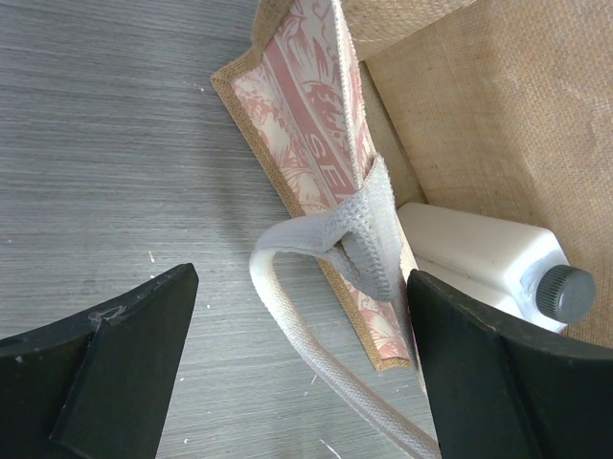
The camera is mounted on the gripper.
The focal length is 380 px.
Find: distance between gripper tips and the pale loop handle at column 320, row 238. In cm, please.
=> 3.2 centimetres from the fingertips.
